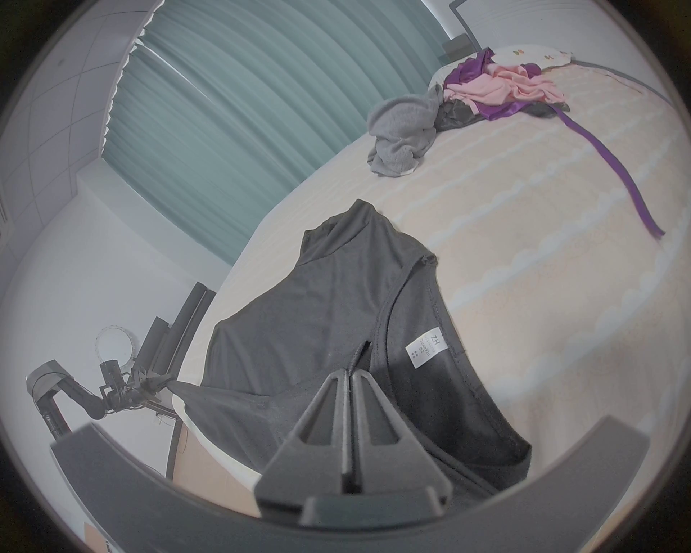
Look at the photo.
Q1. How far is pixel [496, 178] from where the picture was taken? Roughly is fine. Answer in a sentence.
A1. The depth of pixel [496, 178] is 17 cm.

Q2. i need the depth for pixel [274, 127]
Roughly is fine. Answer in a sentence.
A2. From where the picture was taken, pixel [274, 127] is about 122 cm away.

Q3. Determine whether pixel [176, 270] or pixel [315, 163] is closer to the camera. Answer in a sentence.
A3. Comparing how far pixel [176, 270] and pixel [315, 163] are from the camera, the nearer is pixel [315, 163].

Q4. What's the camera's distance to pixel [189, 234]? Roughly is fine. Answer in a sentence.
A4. The camera's distance to pixel [189, 234] comes out to 208 cm.

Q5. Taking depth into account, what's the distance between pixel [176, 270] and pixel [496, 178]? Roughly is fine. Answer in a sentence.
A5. Going straight from pixel [176, 270] to pixel [496, 178] covers 276 cm.

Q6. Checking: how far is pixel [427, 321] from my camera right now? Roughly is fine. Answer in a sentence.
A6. Along the camera's viewing axis, pixel [427, 321] is 14 cm out.

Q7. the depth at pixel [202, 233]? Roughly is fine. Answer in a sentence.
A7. The range from the camera to pixel [202, 233] is 208 cm.

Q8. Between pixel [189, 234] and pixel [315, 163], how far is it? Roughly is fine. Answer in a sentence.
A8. The distance of pixel [315, 163] from pixel [189, 234] is about 202 cm.

